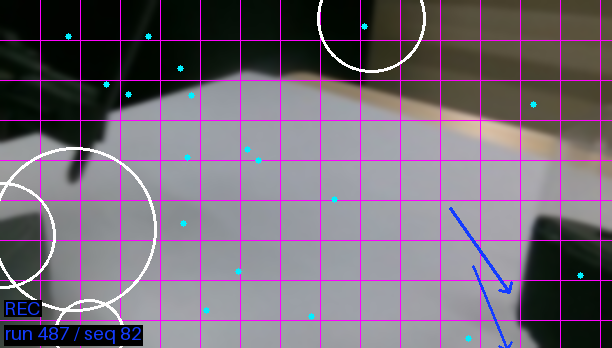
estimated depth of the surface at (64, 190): 39.0 centimeters
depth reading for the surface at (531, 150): 50.3 centimeters
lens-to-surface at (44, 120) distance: 20.8 centimeters
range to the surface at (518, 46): 149.1 centimeters
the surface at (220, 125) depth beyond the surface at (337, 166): 8.2 centimeters
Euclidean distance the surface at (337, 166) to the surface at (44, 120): 26.3 centimeters
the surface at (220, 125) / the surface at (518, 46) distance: 123.2 centimeters
